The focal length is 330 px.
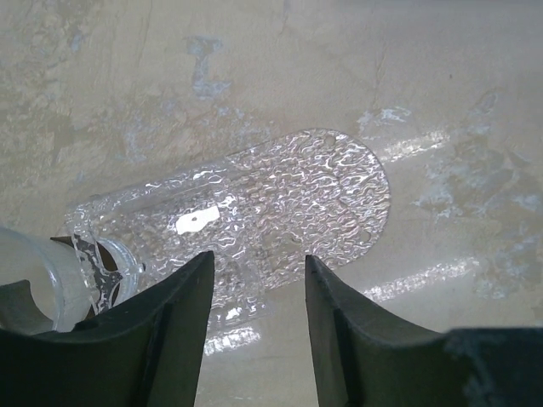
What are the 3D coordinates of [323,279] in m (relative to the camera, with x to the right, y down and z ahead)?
(0.017, 0.025, 0.107)

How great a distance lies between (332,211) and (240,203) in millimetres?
76

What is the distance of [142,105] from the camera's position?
0.939ft

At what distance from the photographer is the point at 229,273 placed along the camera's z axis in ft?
0.900

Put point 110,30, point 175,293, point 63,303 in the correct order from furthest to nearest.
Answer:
point 110,30
point 63,303
point 175,293

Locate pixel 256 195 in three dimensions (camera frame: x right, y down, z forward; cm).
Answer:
(-1.2, -0.7, 27.7)

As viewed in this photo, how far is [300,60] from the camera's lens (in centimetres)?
28.2

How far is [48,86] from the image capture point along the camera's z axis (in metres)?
0.291

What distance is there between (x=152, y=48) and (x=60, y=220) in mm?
168

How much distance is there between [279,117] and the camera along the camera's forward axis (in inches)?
11.04

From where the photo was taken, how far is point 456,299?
0.267 m

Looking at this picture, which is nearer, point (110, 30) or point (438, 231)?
point (438, 231)

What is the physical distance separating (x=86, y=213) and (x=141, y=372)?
16.0cm

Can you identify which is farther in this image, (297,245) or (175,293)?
(297,245)

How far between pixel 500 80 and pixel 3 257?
390mm

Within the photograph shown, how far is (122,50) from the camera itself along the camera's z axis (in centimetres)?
28.9

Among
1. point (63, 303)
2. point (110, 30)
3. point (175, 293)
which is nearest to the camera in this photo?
point (175, 293)

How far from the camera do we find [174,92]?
11.24 inches

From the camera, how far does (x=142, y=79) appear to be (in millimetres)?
287

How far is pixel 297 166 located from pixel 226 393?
0.197m

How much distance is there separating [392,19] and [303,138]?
0.129 m

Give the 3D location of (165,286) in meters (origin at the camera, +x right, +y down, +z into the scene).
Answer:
(-0.032, 0.025, 0.101)
